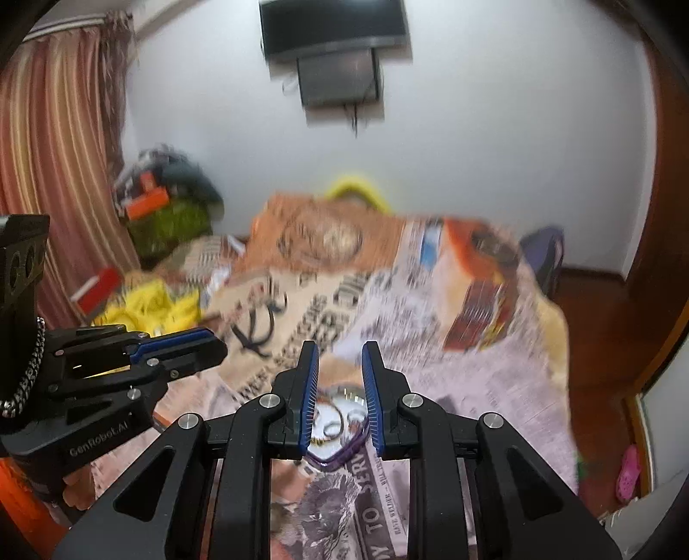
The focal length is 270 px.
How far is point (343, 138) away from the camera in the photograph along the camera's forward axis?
4.062 feet

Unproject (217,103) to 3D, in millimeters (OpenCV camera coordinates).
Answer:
(-721, -1101, 1219)

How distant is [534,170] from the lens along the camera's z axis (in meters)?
1.026

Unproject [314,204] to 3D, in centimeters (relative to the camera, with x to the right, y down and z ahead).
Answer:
(-6.2, -22.6, 72.5)

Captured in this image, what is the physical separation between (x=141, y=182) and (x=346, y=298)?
146.0 centimetres

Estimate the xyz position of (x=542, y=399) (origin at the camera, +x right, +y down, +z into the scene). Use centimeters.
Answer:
(26.7, 14.7, 24.2)

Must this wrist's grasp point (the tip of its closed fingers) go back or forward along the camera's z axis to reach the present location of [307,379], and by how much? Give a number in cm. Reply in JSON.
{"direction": "back", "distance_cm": 3.8}

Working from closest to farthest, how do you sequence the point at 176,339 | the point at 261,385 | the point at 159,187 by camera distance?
the point at 176,339 → the point at 261,385 → the point at 159,187

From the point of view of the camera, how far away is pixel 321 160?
4.375 feet

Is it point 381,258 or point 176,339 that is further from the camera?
point 381,258

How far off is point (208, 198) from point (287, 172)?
0.569 meters

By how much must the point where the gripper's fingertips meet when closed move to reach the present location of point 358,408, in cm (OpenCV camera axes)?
(2.4, 9.8, 13.9)

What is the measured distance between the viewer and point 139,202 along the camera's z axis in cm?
115.7

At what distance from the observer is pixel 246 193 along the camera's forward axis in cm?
155.6

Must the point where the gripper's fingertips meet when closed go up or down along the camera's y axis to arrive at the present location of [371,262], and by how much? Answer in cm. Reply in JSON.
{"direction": "up", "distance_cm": 8.8}

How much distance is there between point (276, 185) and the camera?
1.479 m

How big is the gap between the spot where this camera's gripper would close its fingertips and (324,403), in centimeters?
18.0

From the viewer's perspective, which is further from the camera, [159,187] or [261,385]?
[159,187]

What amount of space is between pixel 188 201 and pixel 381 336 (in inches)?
63.44

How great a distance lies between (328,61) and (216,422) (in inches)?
55.87

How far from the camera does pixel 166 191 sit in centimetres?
125.1

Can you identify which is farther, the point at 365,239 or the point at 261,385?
the point at 365,239

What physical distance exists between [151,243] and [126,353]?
1.669 meters

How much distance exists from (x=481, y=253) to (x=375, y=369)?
61.5 centimetres

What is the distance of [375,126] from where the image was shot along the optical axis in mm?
1162

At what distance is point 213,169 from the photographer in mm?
1500

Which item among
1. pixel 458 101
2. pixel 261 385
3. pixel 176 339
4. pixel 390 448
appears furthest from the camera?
pixel 458 101
